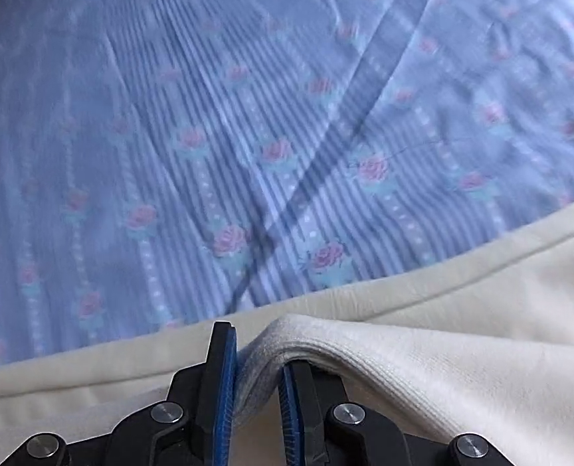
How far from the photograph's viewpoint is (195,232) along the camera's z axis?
25.6 cm

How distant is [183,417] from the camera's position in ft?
0.244

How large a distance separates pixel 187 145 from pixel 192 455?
25.2 centimetres

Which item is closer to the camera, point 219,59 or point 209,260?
point 209,260

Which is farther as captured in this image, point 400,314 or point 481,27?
point 481,27

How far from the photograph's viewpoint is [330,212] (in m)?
0.246

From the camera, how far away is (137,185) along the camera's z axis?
28.2 centimetres

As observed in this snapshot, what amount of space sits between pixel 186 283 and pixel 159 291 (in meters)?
0.019

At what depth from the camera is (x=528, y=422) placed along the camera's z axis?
133 mm

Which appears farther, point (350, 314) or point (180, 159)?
point (180, 159)

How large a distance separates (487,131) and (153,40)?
32.0 cm

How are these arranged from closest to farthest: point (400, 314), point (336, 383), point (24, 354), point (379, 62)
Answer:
point (336, 383) → point (400, 314) → point (24, 354) → point (379, 62)

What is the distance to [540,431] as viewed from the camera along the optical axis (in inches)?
5.16

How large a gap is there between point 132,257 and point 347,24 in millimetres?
263

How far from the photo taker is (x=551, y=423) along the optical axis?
0.433 ft

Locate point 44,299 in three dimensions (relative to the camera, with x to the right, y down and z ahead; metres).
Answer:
(-0.174, 0.049, 0.257)

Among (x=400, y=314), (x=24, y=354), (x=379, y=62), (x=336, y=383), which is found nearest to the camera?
(x=336, y=383)

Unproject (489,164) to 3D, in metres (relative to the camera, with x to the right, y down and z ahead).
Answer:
(0.133, -0.044, 0.242)

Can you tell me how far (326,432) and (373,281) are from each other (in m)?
0.151

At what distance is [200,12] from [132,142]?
17.3cm

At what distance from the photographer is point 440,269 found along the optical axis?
8.47 inches

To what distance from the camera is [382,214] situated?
24.0cm

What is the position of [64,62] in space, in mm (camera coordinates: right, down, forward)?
(-252, -196, 389)
